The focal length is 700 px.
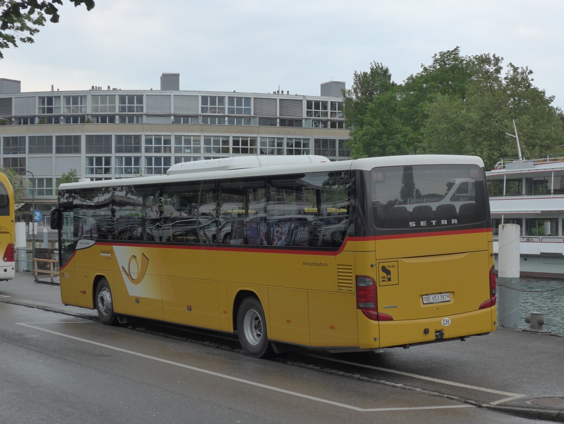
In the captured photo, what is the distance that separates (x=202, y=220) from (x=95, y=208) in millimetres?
4240

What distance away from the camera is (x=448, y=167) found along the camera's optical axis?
962cm

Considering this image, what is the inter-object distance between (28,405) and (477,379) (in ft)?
18.5

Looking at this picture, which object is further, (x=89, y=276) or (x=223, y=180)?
(x=89, y=276)

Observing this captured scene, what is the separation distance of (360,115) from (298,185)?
57.6m

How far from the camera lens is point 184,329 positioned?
48.0 ft

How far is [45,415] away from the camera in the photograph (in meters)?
7.56

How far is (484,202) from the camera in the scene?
32.4 ft

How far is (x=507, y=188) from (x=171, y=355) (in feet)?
102

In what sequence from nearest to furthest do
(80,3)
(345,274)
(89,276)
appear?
(80,3), (345,274), (89,276)

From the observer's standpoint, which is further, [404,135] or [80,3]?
[404,135]

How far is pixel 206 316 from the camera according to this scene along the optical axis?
12.0m

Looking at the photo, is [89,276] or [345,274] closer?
[345,274]

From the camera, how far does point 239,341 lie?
11.8 meters

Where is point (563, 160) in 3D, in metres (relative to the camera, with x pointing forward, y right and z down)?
(37.87, 15.32, -2.78)

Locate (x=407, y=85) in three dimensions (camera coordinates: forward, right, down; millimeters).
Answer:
(65079, 11750, -11840)

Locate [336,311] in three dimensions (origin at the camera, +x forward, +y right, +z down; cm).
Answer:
(943, 73, 134)

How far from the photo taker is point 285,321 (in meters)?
10.3

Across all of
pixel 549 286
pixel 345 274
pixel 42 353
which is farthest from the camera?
pixel 549 286

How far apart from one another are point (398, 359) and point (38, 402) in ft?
17.6

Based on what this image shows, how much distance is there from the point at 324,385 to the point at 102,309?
7.69 m

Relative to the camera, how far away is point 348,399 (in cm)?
823

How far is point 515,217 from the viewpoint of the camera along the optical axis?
125ft
